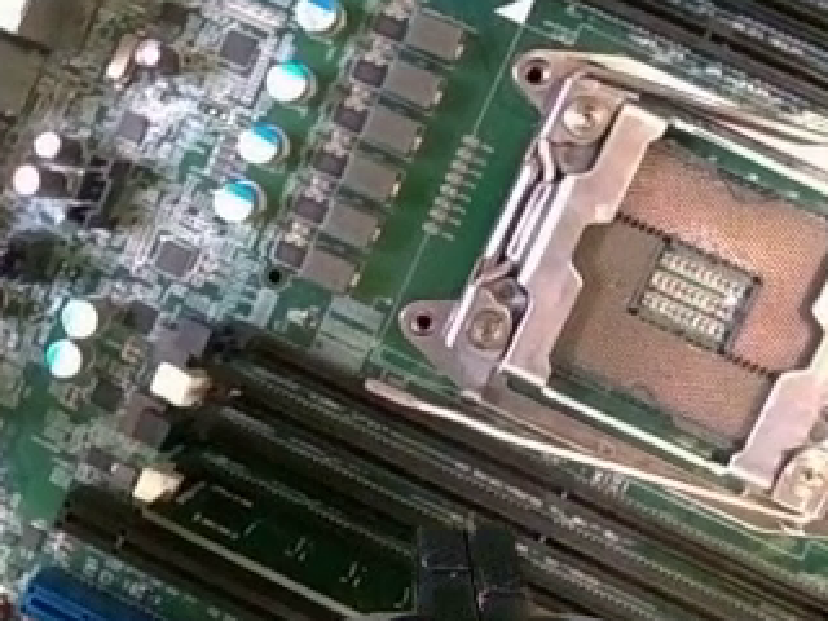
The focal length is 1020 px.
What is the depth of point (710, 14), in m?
0.201
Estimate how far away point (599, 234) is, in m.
0.203
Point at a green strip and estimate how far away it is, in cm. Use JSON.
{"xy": [314, 539], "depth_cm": 20.5}
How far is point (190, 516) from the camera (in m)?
0.190
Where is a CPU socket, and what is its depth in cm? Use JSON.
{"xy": [689, 296], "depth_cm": 20.4}
